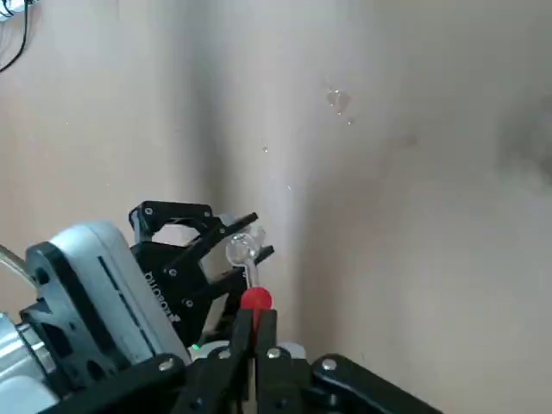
Say which is nearer to the lens: the surface at (260, 70) or the dropper at (256, 298). the dropper at (256, 298)
Say which is nearer to the lens: the surface at (228, 172) or the surface at (34, 159). the surface at (228, 172)
Say which is nearer to the lens: the surface at (235, 183) or the surface at (102, 194). the surface at (235, 183)
Say which is nearer to the lens: the surface at (524, 79) or the surface at (429, 275). the surface at (524, 79)
Any idea how far the dropper at (256, 298) is from the surface at (524, 79)? 337 mm
